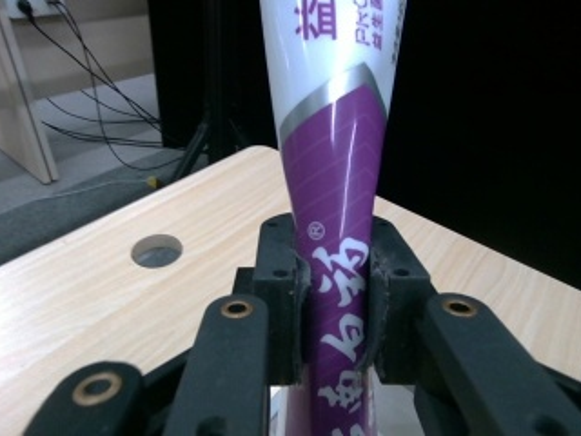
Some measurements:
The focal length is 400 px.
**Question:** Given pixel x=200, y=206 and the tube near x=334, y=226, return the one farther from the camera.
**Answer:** pixel x=200, y=206

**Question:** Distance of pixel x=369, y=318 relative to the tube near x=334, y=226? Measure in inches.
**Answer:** roughly 0.8 inches

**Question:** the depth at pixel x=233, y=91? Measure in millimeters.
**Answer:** roughly 1292 millimeters

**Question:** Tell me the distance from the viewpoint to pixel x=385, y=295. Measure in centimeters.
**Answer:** roughly 7.6 centimeters

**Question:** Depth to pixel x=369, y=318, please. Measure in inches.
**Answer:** roughly 3.4 inches

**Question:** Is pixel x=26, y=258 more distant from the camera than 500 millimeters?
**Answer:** no

